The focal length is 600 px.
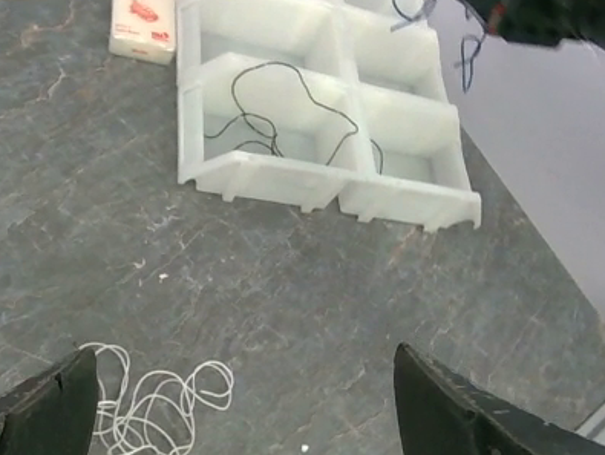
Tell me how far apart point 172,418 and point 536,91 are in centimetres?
62.6

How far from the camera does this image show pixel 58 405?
0.363ft

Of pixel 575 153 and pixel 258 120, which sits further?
pixel 575 153

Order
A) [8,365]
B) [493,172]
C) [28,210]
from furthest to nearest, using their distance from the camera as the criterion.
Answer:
[493,172], [28,210], [8,365]

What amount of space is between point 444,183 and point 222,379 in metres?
0.386

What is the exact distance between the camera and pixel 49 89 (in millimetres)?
597

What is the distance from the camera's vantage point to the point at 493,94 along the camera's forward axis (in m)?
0.866

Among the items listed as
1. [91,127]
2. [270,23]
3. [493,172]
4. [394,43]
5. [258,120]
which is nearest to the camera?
[91,127]

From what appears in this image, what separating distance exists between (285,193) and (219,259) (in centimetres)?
10.3

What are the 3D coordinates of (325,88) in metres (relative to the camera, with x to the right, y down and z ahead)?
(0.023, -0.146, 0.657)

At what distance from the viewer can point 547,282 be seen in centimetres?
78.0

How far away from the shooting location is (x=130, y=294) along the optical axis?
0.528m

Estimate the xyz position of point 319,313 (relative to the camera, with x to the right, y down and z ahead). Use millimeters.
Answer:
(16, 87, 606)

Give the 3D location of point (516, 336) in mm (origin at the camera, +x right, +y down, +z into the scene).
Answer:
(248, 127, 710)

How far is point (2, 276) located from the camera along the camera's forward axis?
0.485 meters

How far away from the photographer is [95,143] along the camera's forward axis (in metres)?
0.590

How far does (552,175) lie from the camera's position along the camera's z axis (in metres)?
0.836

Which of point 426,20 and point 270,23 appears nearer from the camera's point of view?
point 270,23

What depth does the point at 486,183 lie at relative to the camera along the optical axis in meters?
0.821

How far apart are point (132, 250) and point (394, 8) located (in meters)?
0.546

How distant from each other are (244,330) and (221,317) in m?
0.025

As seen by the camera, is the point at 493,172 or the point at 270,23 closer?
the point at 270,23

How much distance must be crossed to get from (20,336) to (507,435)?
0.464 m
